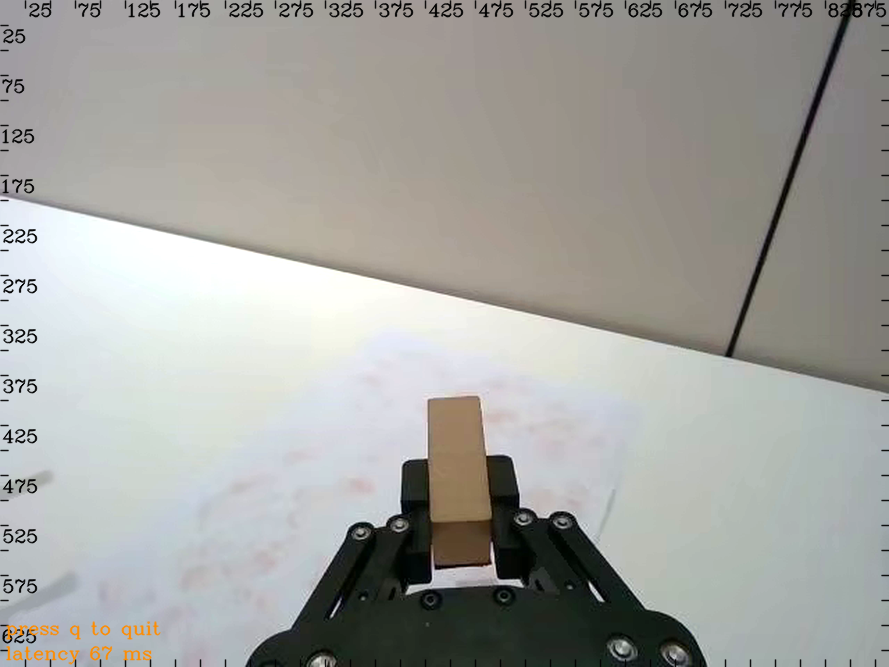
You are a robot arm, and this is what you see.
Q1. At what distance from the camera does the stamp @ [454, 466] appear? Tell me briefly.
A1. Somewhere near 6.7 inches.

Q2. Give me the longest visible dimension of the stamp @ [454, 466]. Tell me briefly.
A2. around 2.1 inches

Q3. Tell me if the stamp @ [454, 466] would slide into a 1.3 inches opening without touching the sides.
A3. yes

